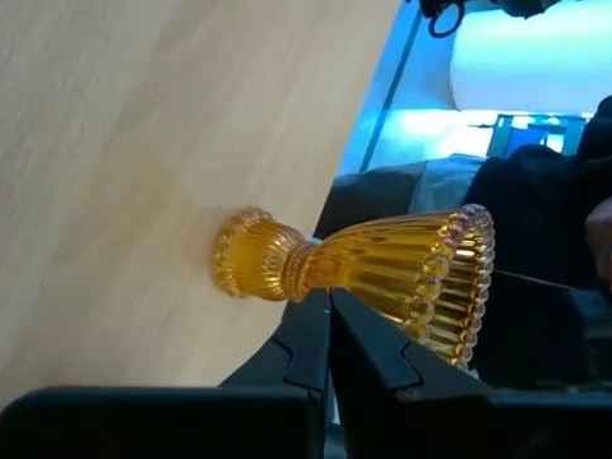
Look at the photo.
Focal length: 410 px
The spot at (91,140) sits 11 centimeters from the camera.
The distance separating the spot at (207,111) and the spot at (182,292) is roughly 7 centimeters.
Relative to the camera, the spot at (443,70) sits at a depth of 295 centimeters.
